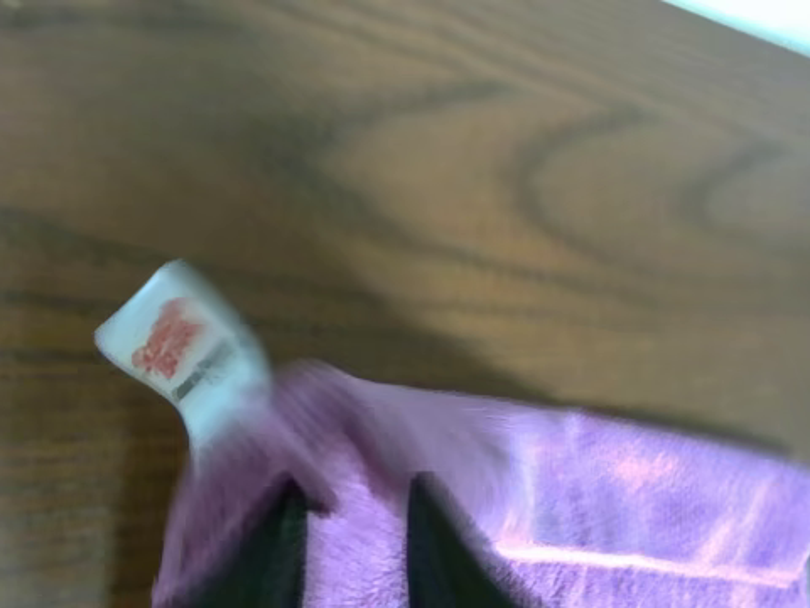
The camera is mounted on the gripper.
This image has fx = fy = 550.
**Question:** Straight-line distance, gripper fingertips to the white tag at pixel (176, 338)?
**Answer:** I'd put it at 6.7 cm.

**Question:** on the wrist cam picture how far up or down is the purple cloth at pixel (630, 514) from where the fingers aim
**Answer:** Offset is 8.9 cm down.

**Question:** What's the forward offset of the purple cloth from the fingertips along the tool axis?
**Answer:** 7.9 cm along the approach axis.

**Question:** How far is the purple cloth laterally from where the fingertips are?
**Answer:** About 10.6 cm to the right.

